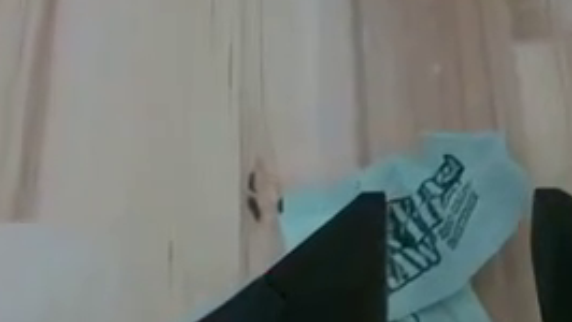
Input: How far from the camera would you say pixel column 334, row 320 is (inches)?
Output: 2.7 in
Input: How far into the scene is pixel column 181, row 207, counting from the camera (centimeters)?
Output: 15.9 cm
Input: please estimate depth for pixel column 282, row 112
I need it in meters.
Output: 0.158 m
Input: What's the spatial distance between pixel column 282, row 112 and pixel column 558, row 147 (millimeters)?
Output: 60 mm
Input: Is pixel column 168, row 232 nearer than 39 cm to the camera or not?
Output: Yes
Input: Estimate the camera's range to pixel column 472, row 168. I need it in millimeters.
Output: 132 mm
